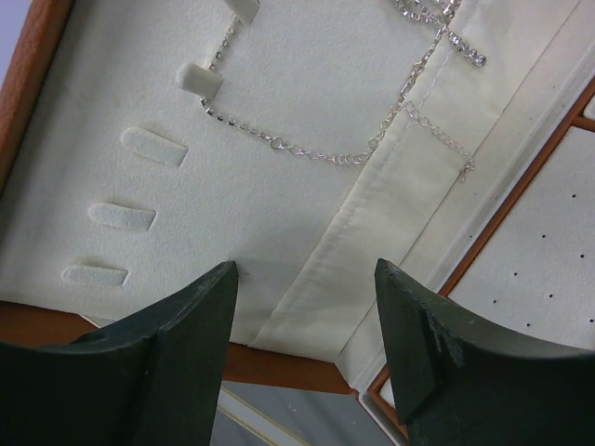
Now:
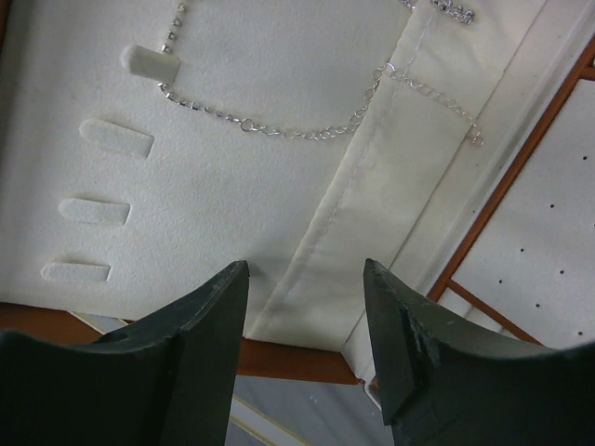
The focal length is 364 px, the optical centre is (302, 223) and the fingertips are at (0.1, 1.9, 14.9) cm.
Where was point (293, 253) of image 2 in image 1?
[302, 266]
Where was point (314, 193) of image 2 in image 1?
[328, 210]
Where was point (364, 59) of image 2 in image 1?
[386, 90]
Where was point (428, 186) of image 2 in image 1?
[428, 210]
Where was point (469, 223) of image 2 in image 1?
[467, 246]
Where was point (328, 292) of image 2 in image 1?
[330, 304]
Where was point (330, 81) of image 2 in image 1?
[354, 108]
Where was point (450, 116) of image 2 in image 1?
[452, 149]
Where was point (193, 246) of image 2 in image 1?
[211, 255]
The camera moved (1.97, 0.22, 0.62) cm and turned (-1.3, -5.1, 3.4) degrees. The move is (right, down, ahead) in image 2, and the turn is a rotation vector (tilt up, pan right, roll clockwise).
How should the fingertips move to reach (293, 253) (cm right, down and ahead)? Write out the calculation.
In image 1: (302, 266)
Lens distortion: small
Without the rotation = (302, 266) rotated by (1.3, 5.1, -3.4) degrees = (337, 257)
Parallax in x = 337 - 293 = 44 px
Pixels from centre = 337 - 302 = 35 px
Depth = (focal length * move right - pixels from centre * move ahead) / parallax = (364 * 1.97 - 35 * 0.62) / 44 = (717.08 - 21.7) / 44 = 695.38 / 44 = 15.8 cm
Right of the camera = (x - centre x) * depth / focal length = (293 - 302) * 15.8 / 364 = -0.4 cm
Down from the camera = (y - centre y) * depth / focal length = (253 - 223) * 15.8 / 364 = 1.3 cm
Offset = (right, down, depth) - fingertips = (-0.4, 1.3, 15.8) - (0.1, 1.9, 14.9) = (-0.5, -0.6, 0.9) cm
Between the fingers? maybe
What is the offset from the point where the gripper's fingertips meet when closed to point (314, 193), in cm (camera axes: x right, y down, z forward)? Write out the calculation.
In image 1: (328, 210)
Lens distortion: small
Without the rotation = (328, 210) rotated by (1.3, 5.1, -3.4) degrees = (360, 199)
Parallax in x = 360 - 314 = 46 px
Pixels from centre = 360 - 302 = 58 px
Depth = (focal length * move right - pixels from centre * move ahead) / parallax = (364 * 1.97 - 58 * 0.62) / 46 = (717.08 - 35.96) / 46 = 681.12 / 46 = 14.8 cm
Right of the camera = (x - centre x) * depth / focal length = (314 - 302) * 14.8 / 364 = 0.5 cm
Down from the camera = (y - centre y) * depth / focal length = (193 - 223) * 14.8 / 364 = -1.2 cm
Offset = (right, down, depth) - fingertips = (0.5, -1.2, 14.8) - (0.1, 1.9, 14.9) = (0.4, -3.1, -0.1) cm
Between the fingers? no
